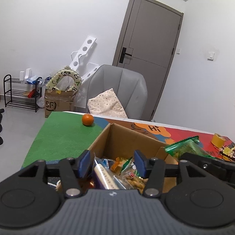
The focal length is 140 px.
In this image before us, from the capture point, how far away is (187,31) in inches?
57.10

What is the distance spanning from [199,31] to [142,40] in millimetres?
834

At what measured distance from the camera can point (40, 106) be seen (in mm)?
1798

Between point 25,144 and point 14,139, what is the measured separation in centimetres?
16.9

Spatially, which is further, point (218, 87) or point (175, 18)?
point (175, 18)

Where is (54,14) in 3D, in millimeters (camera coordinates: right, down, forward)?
(-847, -1433, 1313)

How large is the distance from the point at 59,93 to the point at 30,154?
4.634ft

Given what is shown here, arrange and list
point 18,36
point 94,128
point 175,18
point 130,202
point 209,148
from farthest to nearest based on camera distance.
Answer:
point 175,18
point 18,36
point 209,148
point 94,128
point 130,202

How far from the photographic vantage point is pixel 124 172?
24.8 cm

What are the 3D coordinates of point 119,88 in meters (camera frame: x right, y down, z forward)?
(0.021, -0.243, 1.093)

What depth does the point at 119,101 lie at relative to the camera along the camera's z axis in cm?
111.2

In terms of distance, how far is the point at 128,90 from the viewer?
1.08 meters

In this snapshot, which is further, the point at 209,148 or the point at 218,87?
the point at 218,87

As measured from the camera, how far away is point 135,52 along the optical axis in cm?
175.6

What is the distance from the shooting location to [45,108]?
161.1 cm

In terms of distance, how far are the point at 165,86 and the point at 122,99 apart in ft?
3.87

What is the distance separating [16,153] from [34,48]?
1441mm

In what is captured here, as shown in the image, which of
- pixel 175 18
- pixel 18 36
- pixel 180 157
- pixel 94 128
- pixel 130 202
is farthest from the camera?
pixel 175 18

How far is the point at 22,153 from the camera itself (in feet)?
3.48

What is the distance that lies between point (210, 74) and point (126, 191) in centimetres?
148.6

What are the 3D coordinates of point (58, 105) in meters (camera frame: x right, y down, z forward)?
(-0.751, -0.158, 1.616)

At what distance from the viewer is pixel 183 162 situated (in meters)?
0.09

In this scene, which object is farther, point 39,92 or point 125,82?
point 39,92
